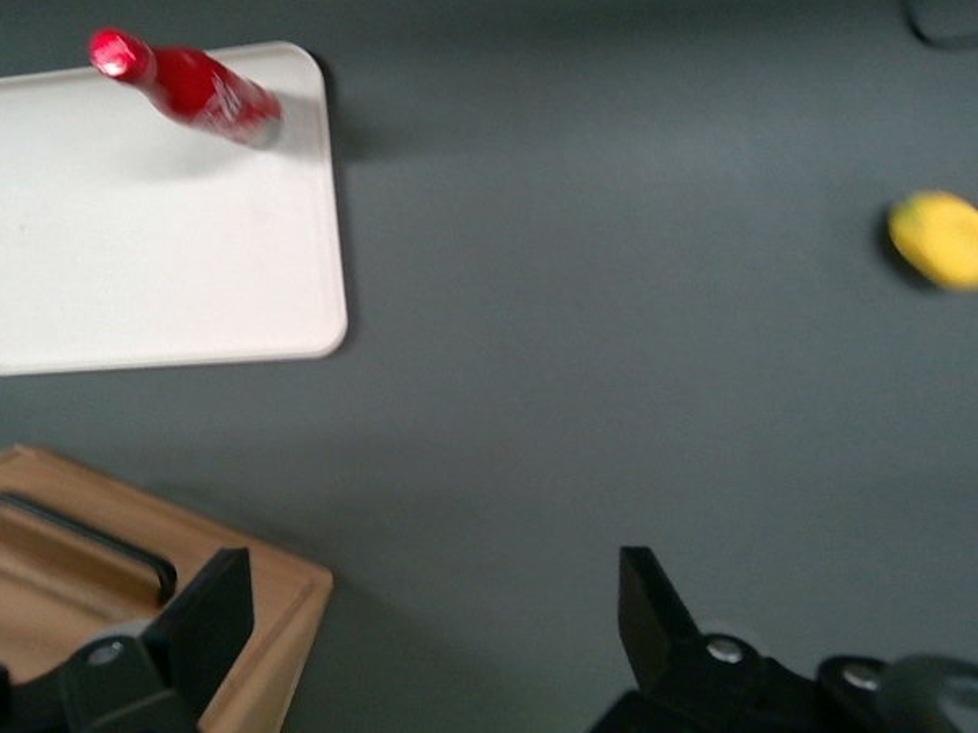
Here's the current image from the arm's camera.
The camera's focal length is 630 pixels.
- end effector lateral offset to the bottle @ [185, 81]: Left 17.8 cm
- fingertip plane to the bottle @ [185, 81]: 28.1 cm
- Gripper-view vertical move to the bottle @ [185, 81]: Up
